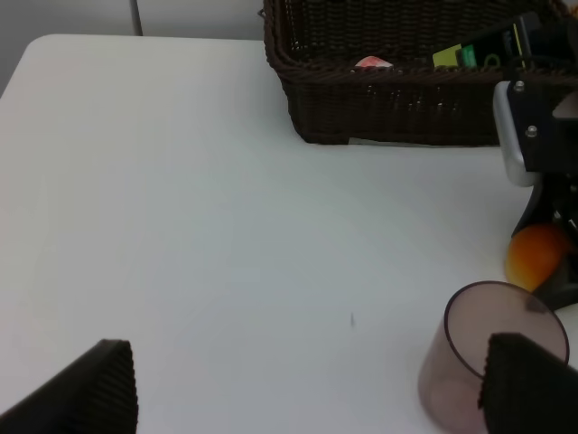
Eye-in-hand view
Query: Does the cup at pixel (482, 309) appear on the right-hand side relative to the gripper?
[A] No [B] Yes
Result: B
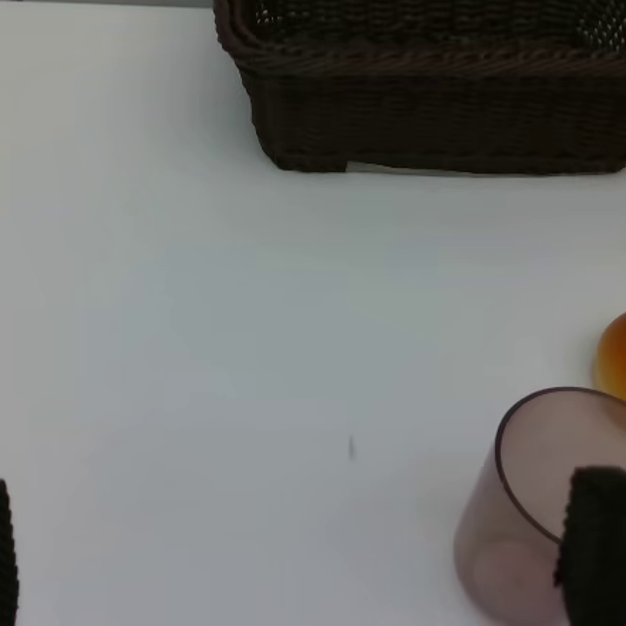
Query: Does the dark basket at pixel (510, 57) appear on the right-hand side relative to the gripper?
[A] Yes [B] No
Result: A
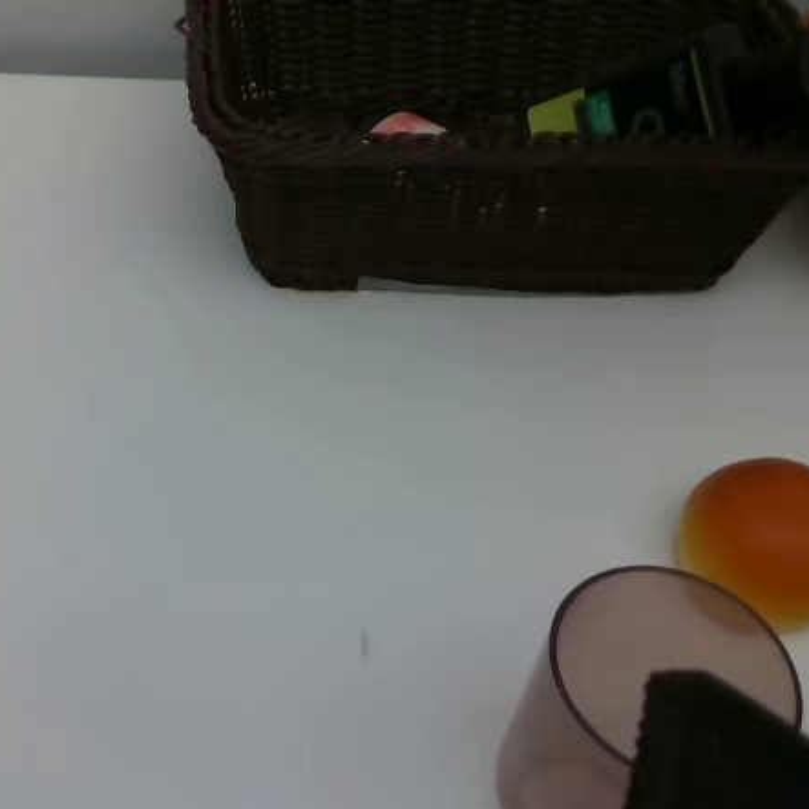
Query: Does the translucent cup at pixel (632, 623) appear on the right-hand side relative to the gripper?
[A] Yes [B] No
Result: A
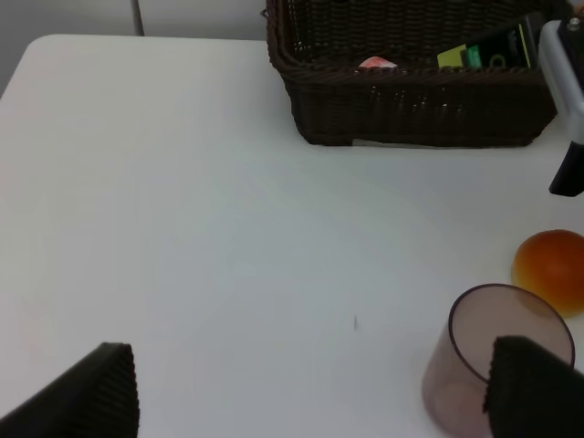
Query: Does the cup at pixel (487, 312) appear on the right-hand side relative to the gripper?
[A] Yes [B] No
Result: A
